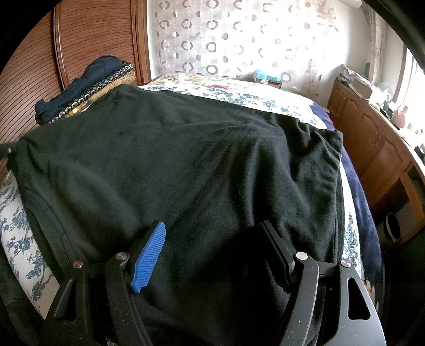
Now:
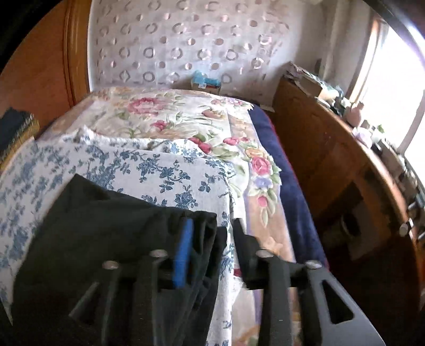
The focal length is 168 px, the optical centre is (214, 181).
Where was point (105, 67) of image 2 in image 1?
[168, 58]
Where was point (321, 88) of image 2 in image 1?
[372, 91]
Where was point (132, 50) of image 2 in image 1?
[194, 44]
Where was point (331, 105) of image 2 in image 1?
[381, 108]
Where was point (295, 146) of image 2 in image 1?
[349, 145]
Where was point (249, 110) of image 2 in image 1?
[310, 106]
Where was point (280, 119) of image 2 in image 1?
[336, 119]
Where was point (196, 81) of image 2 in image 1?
[258, 77]
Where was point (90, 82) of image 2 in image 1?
[152, 71]
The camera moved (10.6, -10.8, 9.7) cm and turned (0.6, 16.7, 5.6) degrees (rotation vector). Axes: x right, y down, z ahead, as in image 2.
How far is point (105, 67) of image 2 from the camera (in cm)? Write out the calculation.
In image 1: (168, 58)
Lens distortion: too large to triangulate
Depth ≈ 131.3 cm
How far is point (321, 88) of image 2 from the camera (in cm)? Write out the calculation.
In image 1: (372, 91)
Lens distortion: too large to triangulate
Depth ≈ 101.1 cm
